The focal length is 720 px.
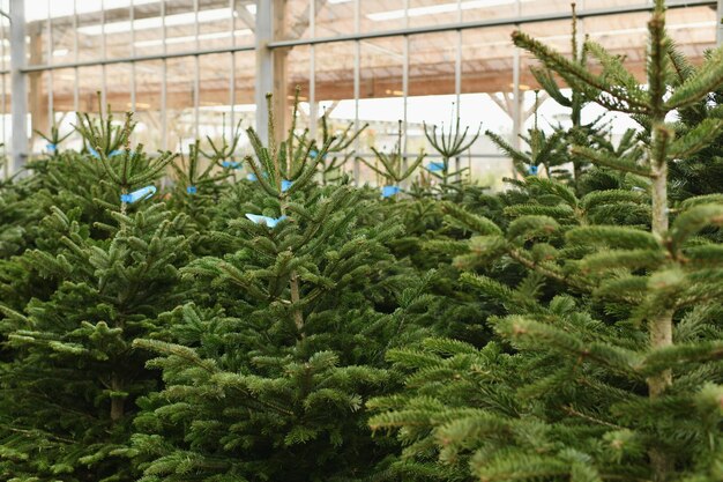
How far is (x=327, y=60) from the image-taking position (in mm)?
12477

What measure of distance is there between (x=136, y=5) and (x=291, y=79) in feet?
13.5

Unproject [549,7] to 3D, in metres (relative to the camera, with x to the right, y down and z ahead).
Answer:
(2.70, -3.36, 10.40)

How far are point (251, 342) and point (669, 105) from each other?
2.32 m

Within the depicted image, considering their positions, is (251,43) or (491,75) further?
(251,43)

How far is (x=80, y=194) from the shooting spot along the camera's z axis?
652cm

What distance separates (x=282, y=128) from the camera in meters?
12.8

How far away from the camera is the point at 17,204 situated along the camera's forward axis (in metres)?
6.74

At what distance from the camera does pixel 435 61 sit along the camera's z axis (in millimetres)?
11492

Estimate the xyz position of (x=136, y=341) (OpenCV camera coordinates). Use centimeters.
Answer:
(-104, 47, 335)

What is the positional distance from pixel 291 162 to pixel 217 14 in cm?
1064

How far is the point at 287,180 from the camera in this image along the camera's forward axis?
4.02 m

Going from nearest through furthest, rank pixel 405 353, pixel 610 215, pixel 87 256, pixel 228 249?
pixel 405 353 → pixel 610 215 → pixel 87 256 → pixel 228 249

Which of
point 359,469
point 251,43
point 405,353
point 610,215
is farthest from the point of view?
point 251,43

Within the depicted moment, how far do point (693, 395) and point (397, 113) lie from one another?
403 inches

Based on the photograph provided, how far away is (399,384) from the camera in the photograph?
3.60m

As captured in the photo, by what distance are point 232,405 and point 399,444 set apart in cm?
91

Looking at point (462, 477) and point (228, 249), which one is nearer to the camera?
point (462, 477)

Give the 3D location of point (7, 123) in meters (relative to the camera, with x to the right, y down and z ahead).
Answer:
(-8.51, -2.83, 17.34)

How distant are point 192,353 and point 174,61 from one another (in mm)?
12040

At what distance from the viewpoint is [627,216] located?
137 inches

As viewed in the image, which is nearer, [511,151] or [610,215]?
[610,215]

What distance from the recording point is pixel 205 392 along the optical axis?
3326mm
